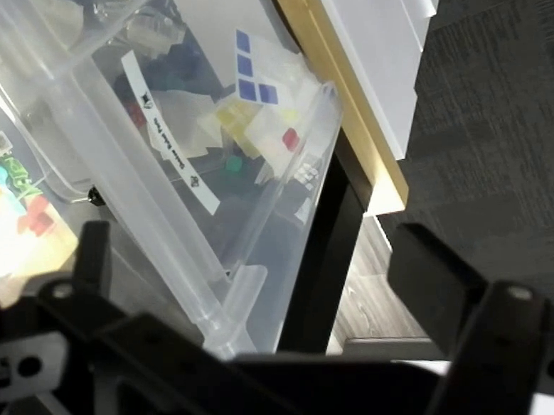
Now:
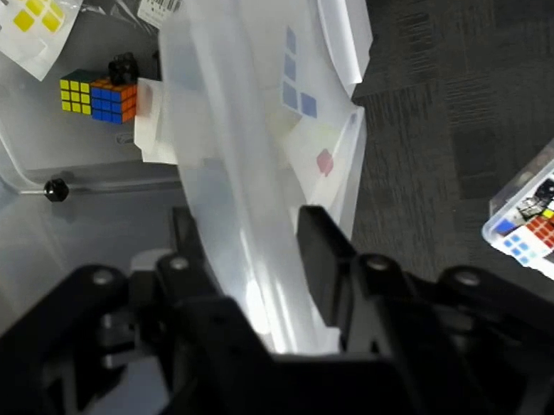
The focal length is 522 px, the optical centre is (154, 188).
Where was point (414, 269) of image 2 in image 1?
[526, 203]
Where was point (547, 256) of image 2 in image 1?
out of view
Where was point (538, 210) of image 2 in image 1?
out of view
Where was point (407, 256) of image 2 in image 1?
[517, 189]
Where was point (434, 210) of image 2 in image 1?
[541, 135]
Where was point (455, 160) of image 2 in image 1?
out of view
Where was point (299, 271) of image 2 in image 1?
moved
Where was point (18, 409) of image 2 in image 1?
on the gripper
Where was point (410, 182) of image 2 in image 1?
[508, 110]
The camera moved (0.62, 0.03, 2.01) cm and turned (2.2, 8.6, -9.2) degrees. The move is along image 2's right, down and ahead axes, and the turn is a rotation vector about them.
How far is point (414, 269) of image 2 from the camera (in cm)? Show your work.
Same point in image 1: (526, 203)
Lens distortion: small
With the camera's turn undone = (526, 203) rotated by (-2.2, -8.6, 9.2) degrees = (412, 269)
Disparity in x = 412 - 414 = -2 px, too small to triangulate
Depth ≈ 146.3 cm
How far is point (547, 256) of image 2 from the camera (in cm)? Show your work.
Same point in image 1: out of view, so can't triangulate
Depth ≈ 116.3 cm
